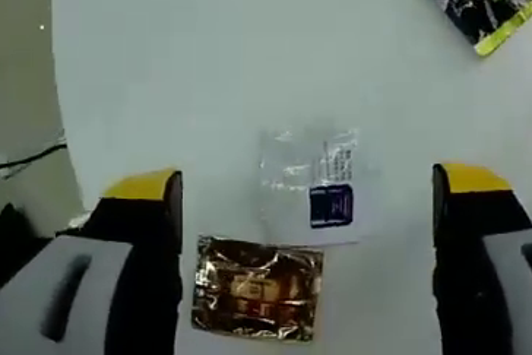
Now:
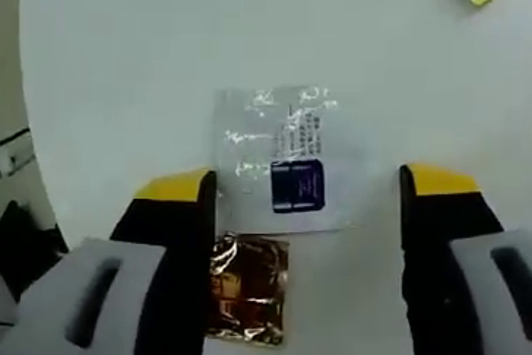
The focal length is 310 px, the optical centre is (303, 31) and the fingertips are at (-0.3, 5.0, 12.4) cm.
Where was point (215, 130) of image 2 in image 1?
[257, 157]
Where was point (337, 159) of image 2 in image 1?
[361, 180]
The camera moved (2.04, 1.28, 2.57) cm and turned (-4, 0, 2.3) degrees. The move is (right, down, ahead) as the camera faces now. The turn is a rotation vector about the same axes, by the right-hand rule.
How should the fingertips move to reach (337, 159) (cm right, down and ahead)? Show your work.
In image 1: (361, 180)
Lens distortion: too large to triangulate
Depth: about 12.7 cm
Right of the camera: about 1.5 cm
Down from the camera: about 5.6 cm
From the fingertips = (right, down, depth) - fingertips = (1.5, 5.6, 12.7) - (-0.3, 5.0, 12.4) = (1.8, 0.6, 0.3) cm
If I closed now, would that point be between the fingertips? yes
